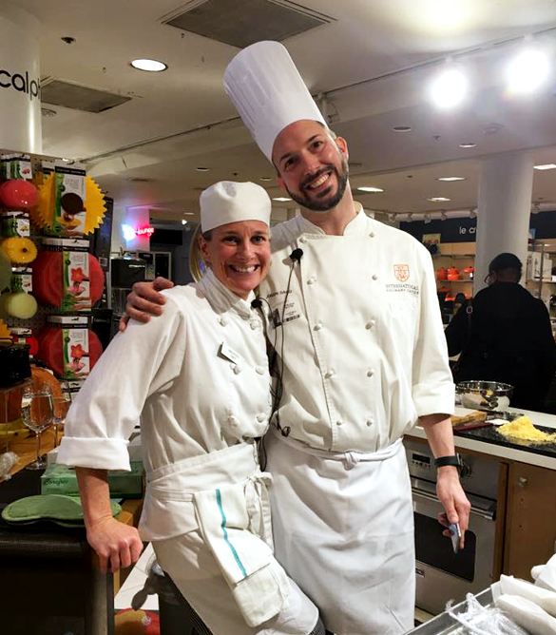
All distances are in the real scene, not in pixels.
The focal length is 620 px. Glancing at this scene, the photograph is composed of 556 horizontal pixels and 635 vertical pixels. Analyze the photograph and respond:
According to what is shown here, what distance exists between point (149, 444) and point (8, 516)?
39cm

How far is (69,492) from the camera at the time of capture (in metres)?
1.61

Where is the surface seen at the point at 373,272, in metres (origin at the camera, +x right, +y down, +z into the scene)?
(0.25, -0.12, 1.60)

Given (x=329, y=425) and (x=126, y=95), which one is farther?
(x=126, y=95)

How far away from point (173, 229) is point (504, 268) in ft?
50.6

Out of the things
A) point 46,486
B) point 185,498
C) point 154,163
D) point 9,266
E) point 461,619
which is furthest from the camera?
point 154,163

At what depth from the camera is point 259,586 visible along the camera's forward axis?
4.33 ft

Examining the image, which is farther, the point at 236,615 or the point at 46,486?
the point at 46,486

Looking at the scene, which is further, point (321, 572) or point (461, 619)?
point (321, 572)

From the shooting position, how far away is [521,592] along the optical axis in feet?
3.76

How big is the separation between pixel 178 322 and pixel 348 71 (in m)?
3.63

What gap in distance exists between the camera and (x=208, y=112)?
18.5ft

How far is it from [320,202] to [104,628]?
3.81 ft

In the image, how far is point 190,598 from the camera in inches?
54.2

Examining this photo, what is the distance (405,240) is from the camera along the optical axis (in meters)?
1.67

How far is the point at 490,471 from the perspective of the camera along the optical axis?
2.69m

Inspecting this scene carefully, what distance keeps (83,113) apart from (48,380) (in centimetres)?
394

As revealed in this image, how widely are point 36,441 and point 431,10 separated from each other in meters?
2.99

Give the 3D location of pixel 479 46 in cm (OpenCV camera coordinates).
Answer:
(128, -172, 391)

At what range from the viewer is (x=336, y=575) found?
149 centimetres

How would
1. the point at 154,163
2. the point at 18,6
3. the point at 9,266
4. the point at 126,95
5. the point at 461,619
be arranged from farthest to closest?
the point at 154,163 > the point at 126,95 > the point at 18,6 > the point at 9,266 > the point at 461,619

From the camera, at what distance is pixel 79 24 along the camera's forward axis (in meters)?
3.73

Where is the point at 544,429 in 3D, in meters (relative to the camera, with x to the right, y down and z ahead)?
(1.20, 0.50, 2.79)
